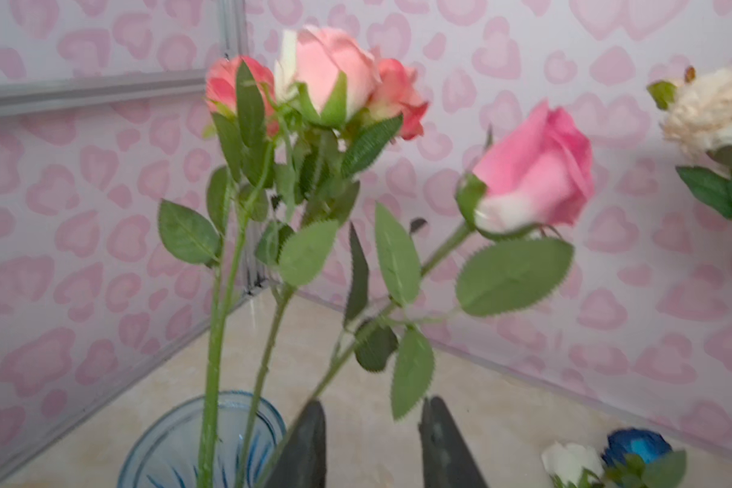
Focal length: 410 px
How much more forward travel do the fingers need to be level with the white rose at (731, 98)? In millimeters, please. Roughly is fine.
Around 197 millimetres
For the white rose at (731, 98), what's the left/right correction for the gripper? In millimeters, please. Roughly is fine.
Right: 238 millimetres
